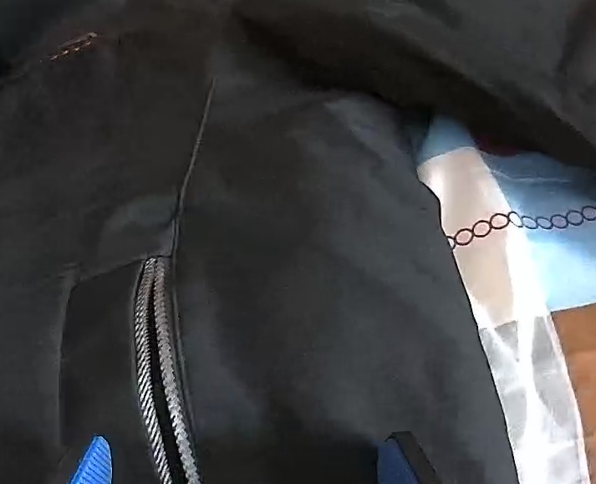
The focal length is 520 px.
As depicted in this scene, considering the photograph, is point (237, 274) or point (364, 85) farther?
point (364, 85)

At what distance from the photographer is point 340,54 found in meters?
0.21

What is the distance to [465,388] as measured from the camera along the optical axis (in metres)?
0.13

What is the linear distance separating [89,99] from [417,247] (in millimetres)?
177

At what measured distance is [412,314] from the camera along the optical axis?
0.14 m

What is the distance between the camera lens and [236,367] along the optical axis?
13.2 cm

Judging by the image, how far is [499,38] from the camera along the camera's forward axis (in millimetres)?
204

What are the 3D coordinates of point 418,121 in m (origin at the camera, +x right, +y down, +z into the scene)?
(0.053, -0.053, 0.217)

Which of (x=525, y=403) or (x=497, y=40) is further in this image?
(x=497, y=40)

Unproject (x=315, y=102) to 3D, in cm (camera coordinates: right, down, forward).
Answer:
(0.8, -5.7, 20.6)

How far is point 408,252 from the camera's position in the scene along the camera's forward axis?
15.5 cm

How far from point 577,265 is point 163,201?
0.517 ft

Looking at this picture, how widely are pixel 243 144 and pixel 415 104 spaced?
74 millimetres

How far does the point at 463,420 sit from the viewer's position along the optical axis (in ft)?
0.40

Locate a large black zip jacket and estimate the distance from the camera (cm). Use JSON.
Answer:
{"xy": [244, 218], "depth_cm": 16.6}

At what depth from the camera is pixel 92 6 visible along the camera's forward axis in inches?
12.70

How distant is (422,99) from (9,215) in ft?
0.57

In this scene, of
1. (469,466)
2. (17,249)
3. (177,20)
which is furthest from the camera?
(177,20)
